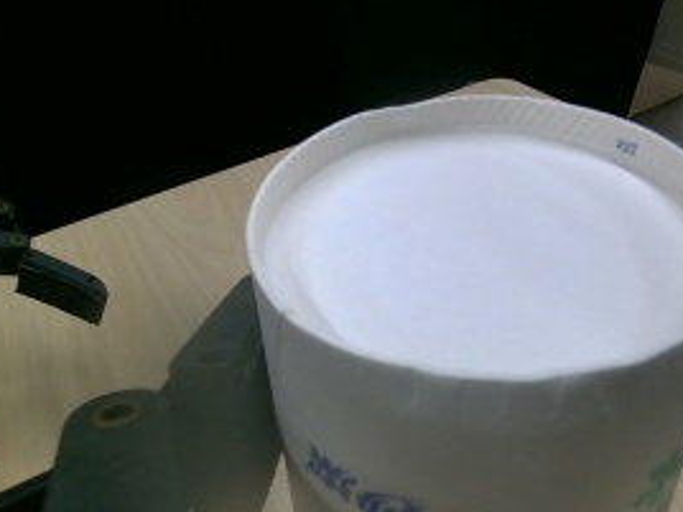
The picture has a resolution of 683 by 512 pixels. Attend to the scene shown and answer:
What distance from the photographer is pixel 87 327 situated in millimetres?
369

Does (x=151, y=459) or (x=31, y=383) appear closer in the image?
(x=151, y=459)

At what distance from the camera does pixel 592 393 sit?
0.161 feet

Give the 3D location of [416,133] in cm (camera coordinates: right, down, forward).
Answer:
(1.3, -2.1, 9.4)

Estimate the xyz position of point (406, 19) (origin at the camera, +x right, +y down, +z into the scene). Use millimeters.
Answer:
(103, -367, 857)

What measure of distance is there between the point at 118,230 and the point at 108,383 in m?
0.163

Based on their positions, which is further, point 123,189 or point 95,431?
point 123,189

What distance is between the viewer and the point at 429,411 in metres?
0.052

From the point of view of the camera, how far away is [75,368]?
0.342 meters

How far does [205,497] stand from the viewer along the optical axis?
73mm

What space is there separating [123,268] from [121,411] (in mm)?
368

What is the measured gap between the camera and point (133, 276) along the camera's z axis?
1.332 ft

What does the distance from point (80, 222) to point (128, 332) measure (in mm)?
156

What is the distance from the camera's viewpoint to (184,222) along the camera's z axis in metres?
0.449

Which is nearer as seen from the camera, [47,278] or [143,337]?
[47,278]

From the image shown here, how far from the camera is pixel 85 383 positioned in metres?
0.331

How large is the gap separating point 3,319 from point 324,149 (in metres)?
0.370
